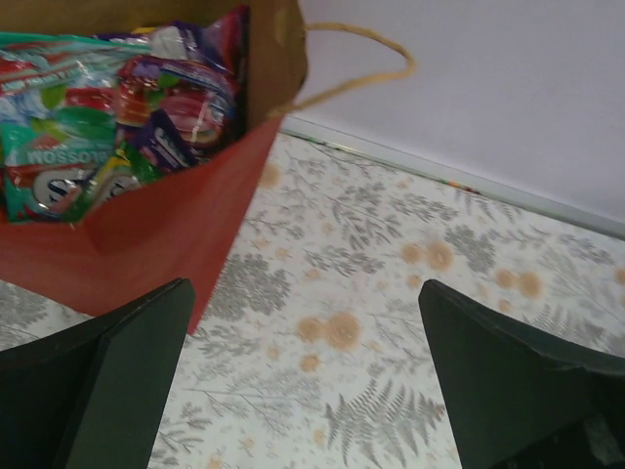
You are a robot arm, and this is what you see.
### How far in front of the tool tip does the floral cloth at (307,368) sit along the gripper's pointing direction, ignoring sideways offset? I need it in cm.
Around 8.7 centimeters to go.

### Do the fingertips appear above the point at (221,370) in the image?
Yes.

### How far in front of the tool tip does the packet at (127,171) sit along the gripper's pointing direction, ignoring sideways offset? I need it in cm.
Around 15.5 centimeters to go.

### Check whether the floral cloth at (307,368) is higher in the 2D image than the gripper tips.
No.

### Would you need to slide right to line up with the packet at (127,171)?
No.

